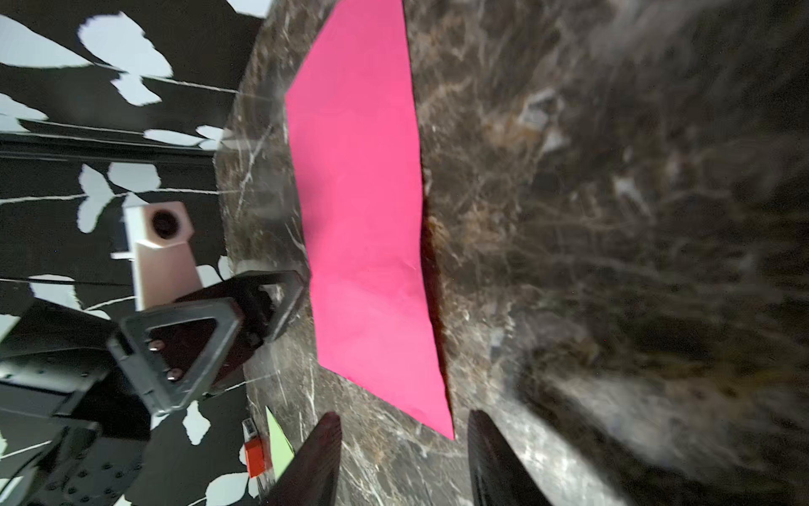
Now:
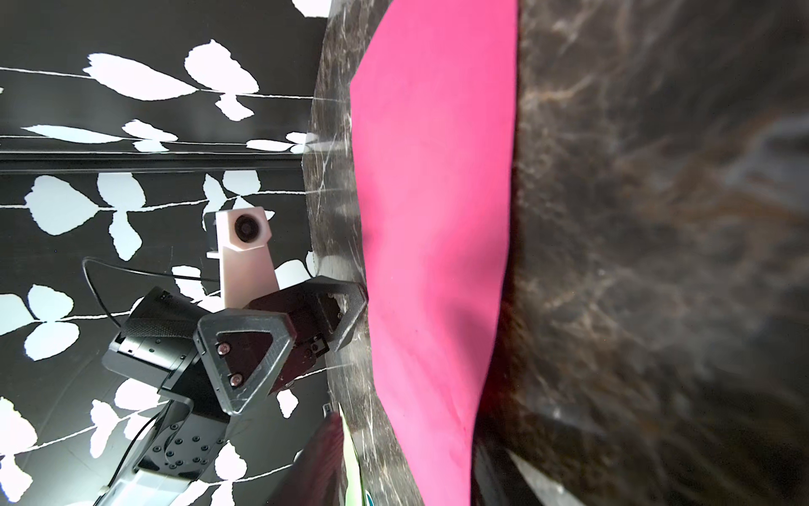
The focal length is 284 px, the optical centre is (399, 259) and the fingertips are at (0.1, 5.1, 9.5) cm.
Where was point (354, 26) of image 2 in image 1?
[299, 30]
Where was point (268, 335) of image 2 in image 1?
[211, 322]
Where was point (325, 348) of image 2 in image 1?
[260, 341]
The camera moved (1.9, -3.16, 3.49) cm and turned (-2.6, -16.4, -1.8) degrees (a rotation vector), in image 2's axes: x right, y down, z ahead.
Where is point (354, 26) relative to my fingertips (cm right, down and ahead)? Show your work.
Same point in image 1: (299, 30)
Lens distortion: small
With the camera's turn undone = (299, 30) rotated by (2.6, 16.4, 1.8) degrees = (389, 19)
Shift in x = 389 - 354 = 35 px
Pixels from centre = 389 - 399 = -10 px
Depth = (focal length · move right - pixels from centre · move ahead) / shift = (284 · 1.9 - (-10) · 3.49) / 35 = (539.6 - (-34.9)) / 35 = 574.5 / 35 = 16.4 cm
Right of the camera ≈ -2.6 cm
Down from the camera ≈ -12.6 cm
Offset = (right, down, depth) - fingertips = (-2.6, -12.6, 16.4) - (0.1, 5.1, 9.5) = (-2.7, -17.7, 6.9) cm
Between the fingers? no
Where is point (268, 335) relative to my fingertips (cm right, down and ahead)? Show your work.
Same point in image 1: (211, 322)
Lens distortion: small
With the camera's turn undone = (211, 322) rotated by (2.6, 16.4, 1.8) degrees = (311, 297)
Shift in x = 311 - 268 = 43 px
Pixels from centre = 311 - 399 = -88 px
Depth = (focal length · move right - pixels from centre · move ahead) / shift = (284 · 1.9 - (-88) · 3.49) / 43 = (539.6 - (-307.12)) / 43 = 846.72 / 43 = 19.7 cm
Right of the camera ≈ -9.1 cm
Down from the camera ≈ 4.9 cm
Offset = (right, down, depth) - fingertips = (-9.1, 4.9, 19.7) - (0.1, 5.1, 9.5) = (-9.2, -0.2, 10.2) cm
Between the fingers? no
